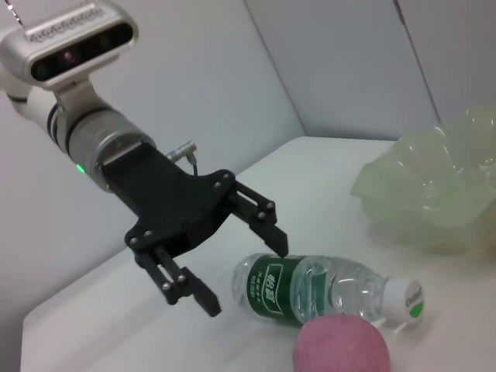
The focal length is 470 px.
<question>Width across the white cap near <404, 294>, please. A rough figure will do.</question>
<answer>3 cm</answer>
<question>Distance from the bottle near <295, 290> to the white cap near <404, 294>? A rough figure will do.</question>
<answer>9 cm</answer>
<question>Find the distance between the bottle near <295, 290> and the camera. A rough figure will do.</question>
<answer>39 cm</answer>
